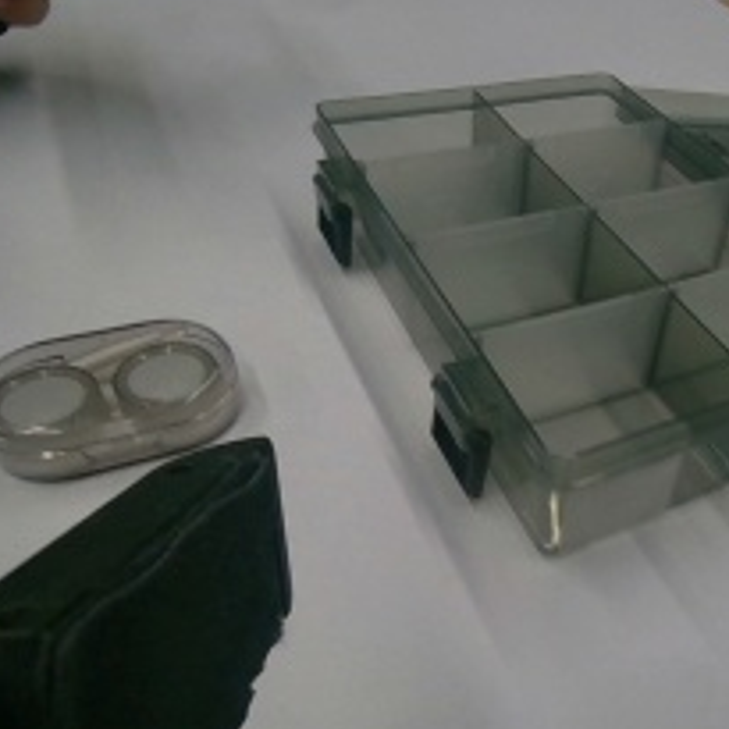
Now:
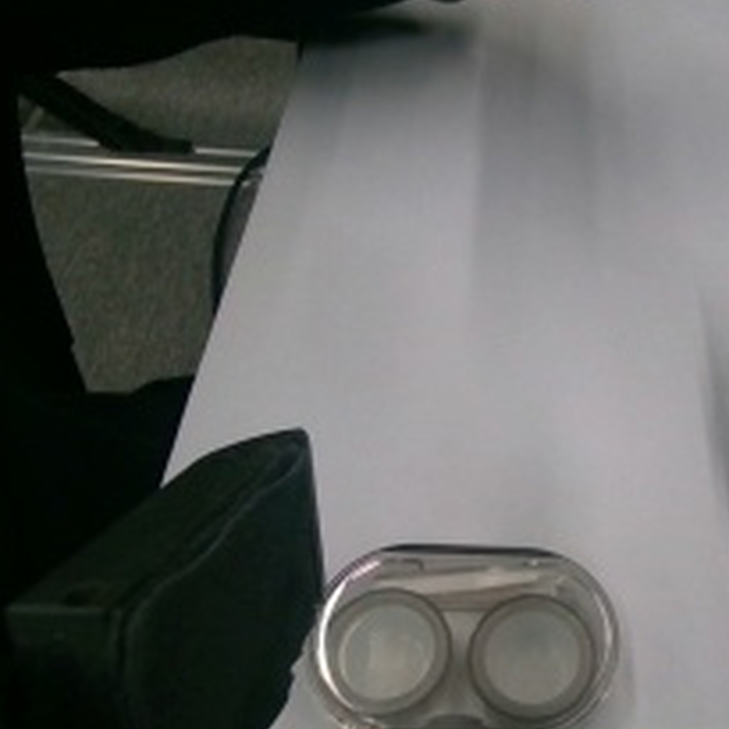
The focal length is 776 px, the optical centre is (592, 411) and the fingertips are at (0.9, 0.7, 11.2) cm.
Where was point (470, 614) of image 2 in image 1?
[109, 366]
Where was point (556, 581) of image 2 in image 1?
[175, 334]
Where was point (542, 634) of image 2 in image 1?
[171, 364]
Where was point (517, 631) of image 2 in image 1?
[151, 367]
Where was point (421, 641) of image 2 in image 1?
[70, 390]
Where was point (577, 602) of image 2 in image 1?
[195, 341]
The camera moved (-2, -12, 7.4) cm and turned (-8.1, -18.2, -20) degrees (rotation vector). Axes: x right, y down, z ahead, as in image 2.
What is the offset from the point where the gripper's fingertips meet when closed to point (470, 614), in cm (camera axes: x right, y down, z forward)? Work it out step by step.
Same point in image 1: (109, 366)
Lens distortion: small
With the camera's turn undone = (109, 366) rotated by (8.1, 18.2, 20) degrees = (446, 160)
Disparity in y = 160 - 614 = -454 px
Pixels from centre = 160 - 411 = -251 px
Depth = (focal length × move down - pixels from centre × move ahead) / disparity = (776 × (-12) - (-251) × 7.4) / (-454) = (-9312 - (-1857.4)) / (-454) = -7454.6 / (-454) = 16.4 cm
Right of the camera = (x - centre x) × depth / focal length = (470 - 592) × 16.4 / 776 = -2.6 cm
Down from the camera = (y - centre y) × depth / focal length = (614 - 411) × 16.4 / 776 = 4.3 cm
From the fingertips = (right, down, depth) - fingertips = (-2.6, 4.3, 16.4) - (0.9, 0.7, 11.2) = (-3.5, 3.6, 5.2) cm
If I closed now, would that point be between the fingertips? no
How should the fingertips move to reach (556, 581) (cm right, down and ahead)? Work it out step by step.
Same point in image 1: (175, 334)
Lens distortion: small
With the camera's turn undone = (175, 334) rotated by (8.1, 18.2, 20) degrees = (506, 147)
Disparity in y = 147 - 581 = -434 px
Pixels from centre = 147 - 411 = -264 px
Depth = (focal length × move down - pixels from centre × move ahead) / disparity = (776 × (-12) - (-264) × 7.4) / (-434) = (-9312 - (-1953.6)) / (-434) = -7358.4 / (-434) = 17.0 cm
Right of the camera = (x - centre x) × depth / focal length = (556 - 592) × 17.0 / 776 = -0.8 cm
Down from the camera = (y - centre y) × depth / focal length = (581 - 411) × 17.0 / 776 = 3.7 cm
From the fingertips = (right, down, depth) - fingertips = (-0.8, 3.7, 17.0) - (0.9, 0.7, 11.2) = (-1.7, 3.0, 5.8) cm
If I closed now, would that point be between the fingertips? no
